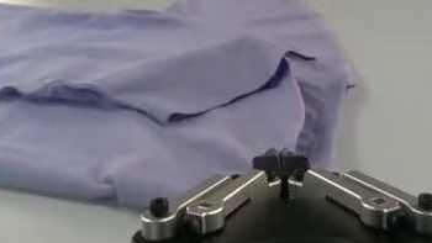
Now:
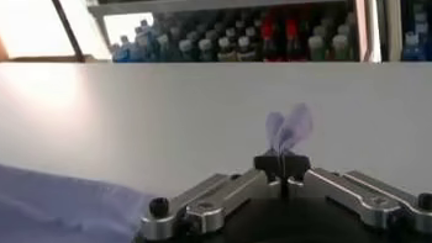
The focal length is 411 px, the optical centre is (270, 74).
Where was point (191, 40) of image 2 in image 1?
out of view
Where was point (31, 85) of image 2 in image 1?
out of view
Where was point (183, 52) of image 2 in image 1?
hidden
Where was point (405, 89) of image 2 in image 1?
out of view
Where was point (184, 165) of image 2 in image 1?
[107, 34]
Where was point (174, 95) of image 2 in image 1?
out of view
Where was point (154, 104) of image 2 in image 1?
[70, 0]
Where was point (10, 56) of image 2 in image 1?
out of view
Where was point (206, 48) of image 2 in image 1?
out of view
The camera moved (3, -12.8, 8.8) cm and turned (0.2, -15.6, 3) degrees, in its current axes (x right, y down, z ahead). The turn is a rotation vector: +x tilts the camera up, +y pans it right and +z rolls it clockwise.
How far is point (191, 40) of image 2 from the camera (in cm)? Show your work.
Same point in image 1: out of view, so can't triangulate
Depth by eye ≈ 131.3 cm
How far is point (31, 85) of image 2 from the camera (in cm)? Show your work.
Same point in image 1: out of view, so can't triangulate
Depth by eye ≈ 67.1 cm
